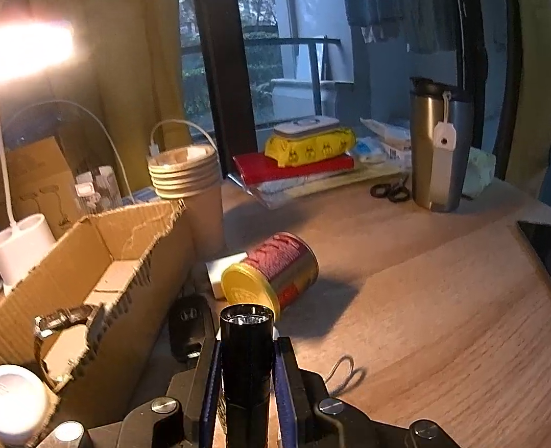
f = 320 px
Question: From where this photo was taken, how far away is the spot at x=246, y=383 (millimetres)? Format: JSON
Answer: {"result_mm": 100}

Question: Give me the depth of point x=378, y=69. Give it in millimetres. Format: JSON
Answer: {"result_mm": 2058}

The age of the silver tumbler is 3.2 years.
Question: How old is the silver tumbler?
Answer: 3.2 years

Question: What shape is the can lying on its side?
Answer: A cylinder

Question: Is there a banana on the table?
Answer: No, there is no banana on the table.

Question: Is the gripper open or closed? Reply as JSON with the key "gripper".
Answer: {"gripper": "closed"}

